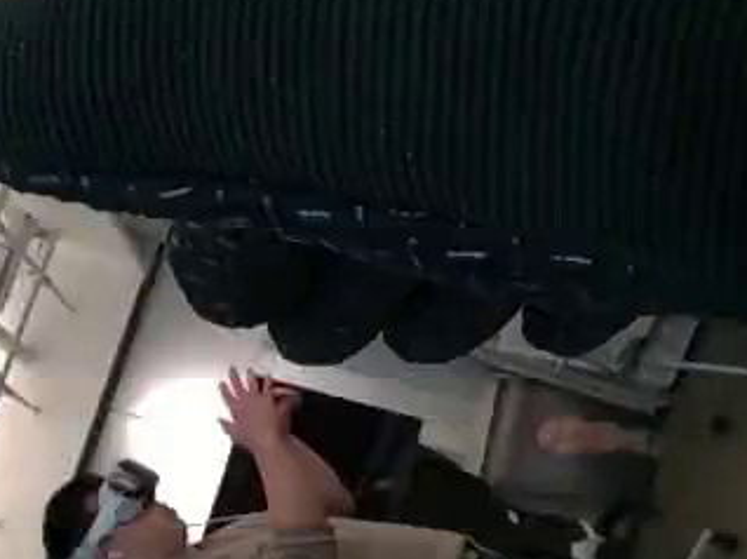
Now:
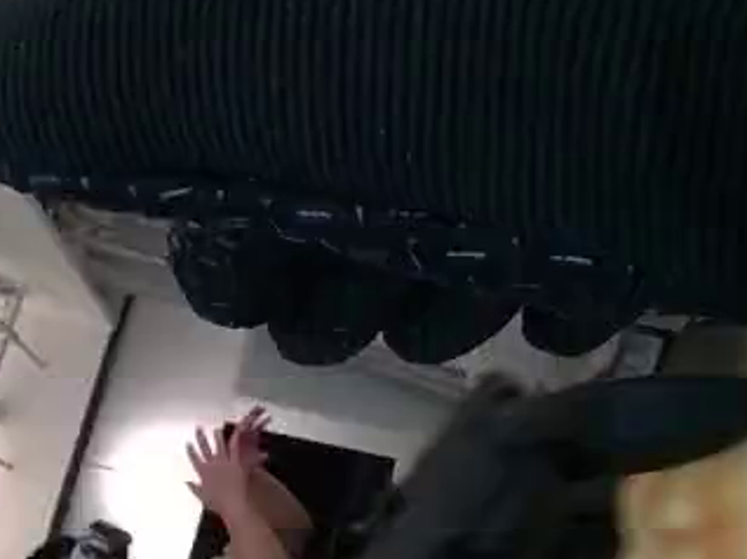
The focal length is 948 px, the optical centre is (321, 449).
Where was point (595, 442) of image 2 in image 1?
moved
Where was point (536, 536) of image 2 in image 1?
moved
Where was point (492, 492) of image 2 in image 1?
moved
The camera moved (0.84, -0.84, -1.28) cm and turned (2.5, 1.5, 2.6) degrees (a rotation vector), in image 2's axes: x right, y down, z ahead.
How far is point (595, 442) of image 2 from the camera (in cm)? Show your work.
Match in image 1: it moved, so can't triangulate
Depth by eye ≈ 16.6 cm
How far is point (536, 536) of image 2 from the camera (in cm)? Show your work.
Match in image 1: it moved, so can't triangulate
Depth by eye ≈ 17.6 cm
